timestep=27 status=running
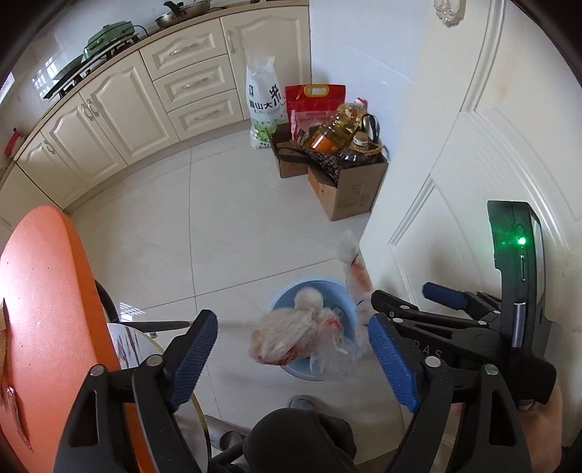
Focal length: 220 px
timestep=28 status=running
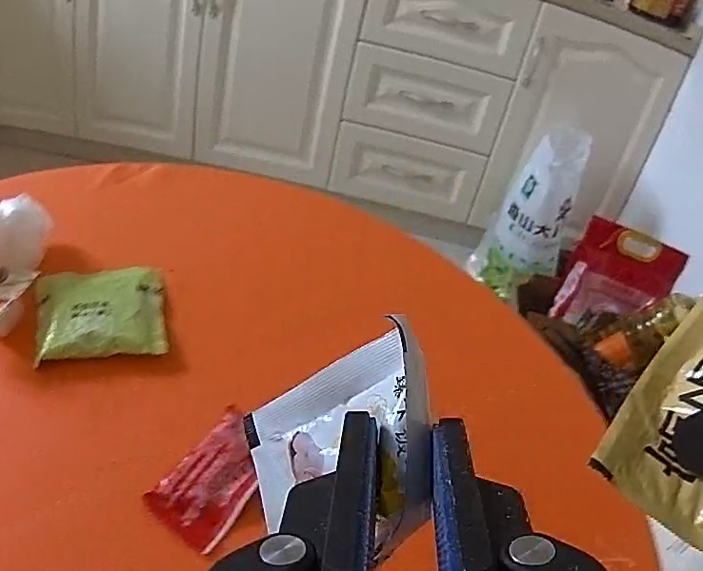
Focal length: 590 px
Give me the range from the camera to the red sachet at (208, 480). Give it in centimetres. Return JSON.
{"estimate_cm": 26.8}
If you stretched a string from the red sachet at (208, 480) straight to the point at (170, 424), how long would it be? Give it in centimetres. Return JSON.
{"estimate_cm": 3.8}
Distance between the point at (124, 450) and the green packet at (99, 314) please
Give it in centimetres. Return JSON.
{"estimate_cm": 9.1}
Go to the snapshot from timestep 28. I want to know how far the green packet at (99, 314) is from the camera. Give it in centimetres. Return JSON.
{"estimate_cm": 32.8}
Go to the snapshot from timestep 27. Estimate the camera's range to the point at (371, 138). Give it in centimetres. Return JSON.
{"estimate_cm": 64.4}
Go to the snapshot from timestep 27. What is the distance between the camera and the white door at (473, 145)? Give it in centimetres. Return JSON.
{"estimate_cm": 20.1}
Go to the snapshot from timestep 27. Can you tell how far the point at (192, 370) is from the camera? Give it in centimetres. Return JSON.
{"estimate_cm": 7.8}
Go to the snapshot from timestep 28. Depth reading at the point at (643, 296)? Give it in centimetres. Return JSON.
{"estimate_cm": 119.2}
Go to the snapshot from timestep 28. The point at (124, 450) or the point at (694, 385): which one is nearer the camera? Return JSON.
{"estimate": "point at (694, 385)"}
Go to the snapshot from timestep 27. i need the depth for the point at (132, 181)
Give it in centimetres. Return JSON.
{"estimate_cm": 111.5}
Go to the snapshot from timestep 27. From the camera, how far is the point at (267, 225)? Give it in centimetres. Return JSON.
{"estimate_cm": 90.9}
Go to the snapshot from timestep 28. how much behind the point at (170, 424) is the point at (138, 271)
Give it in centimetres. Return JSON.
{"estimate_cm": 7.5}
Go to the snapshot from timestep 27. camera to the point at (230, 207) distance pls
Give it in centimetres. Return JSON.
{"estimate_cm": 95.6}
